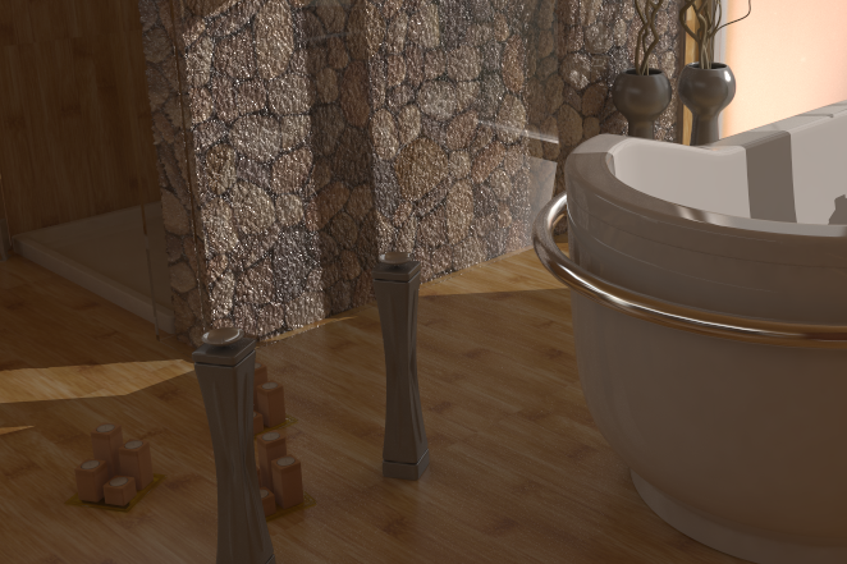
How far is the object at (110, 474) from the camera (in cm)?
229.4
